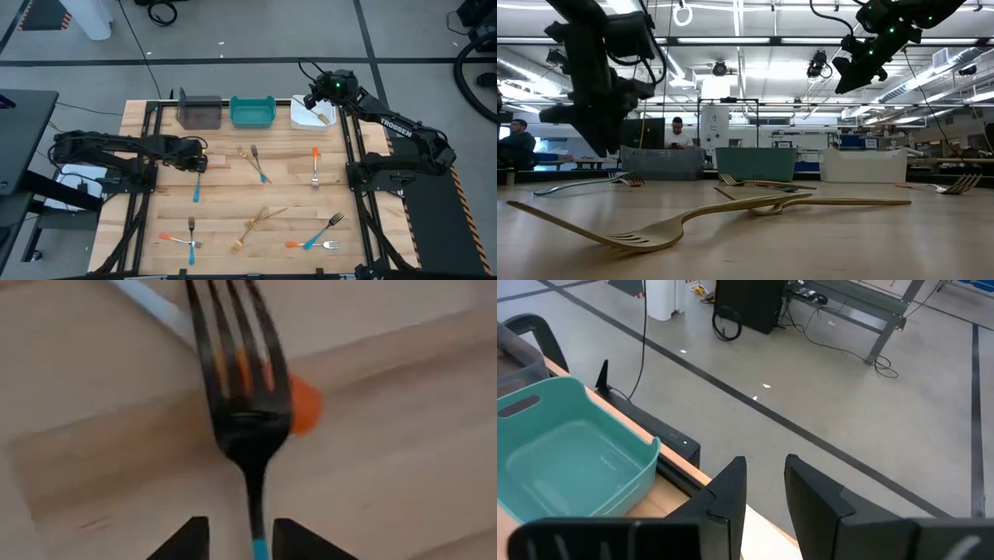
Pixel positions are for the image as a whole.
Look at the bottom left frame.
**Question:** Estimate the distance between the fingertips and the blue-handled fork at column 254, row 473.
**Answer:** The blue-handled fork at column 254, row 473 lies roughly 4.4 centimetres from the fingertips.

